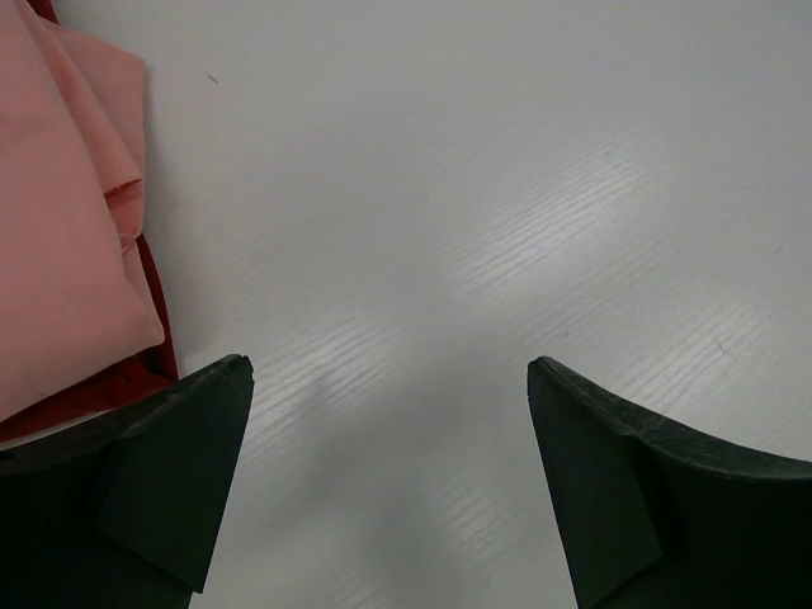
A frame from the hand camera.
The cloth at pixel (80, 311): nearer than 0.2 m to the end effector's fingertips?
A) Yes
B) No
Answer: A
